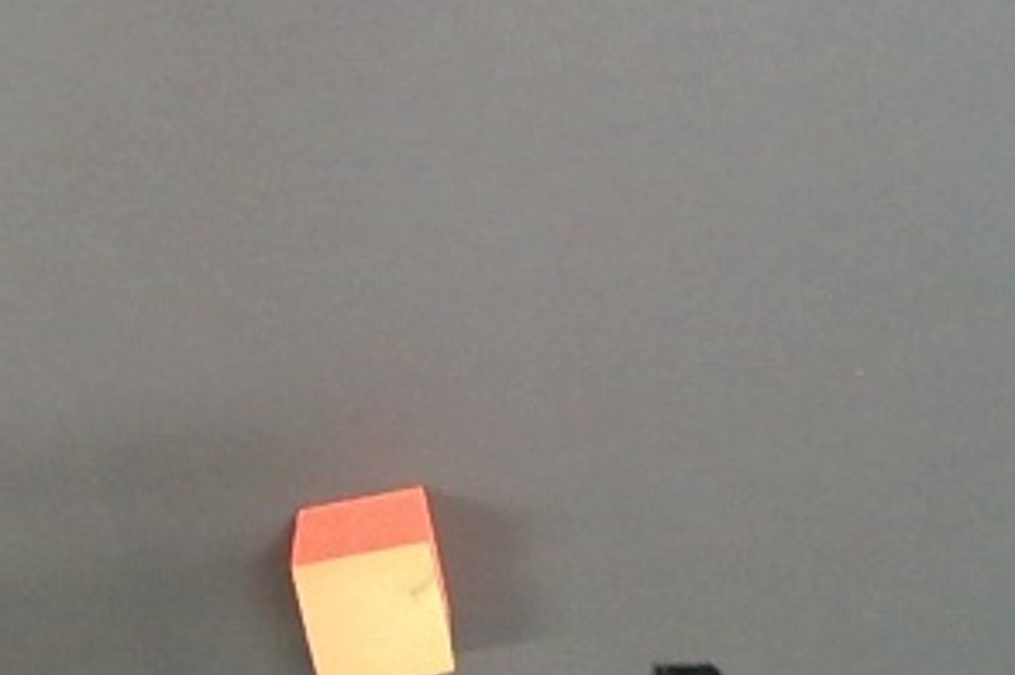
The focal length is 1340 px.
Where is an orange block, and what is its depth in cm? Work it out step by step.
Pixel: (362, 556)
Edge pixels: (301, 604), (443, 578)
Size in pixels = √((443 - 301)² + (604 - 578)²) = 144 px
Real size ≈ 6.2 cm
Depth = focal length · real size / size in pixels = 1340 · 6.2 / 144 = 57.7 cm
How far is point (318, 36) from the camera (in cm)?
58.1
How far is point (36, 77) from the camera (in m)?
0.59
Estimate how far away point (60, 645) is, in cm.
64.6
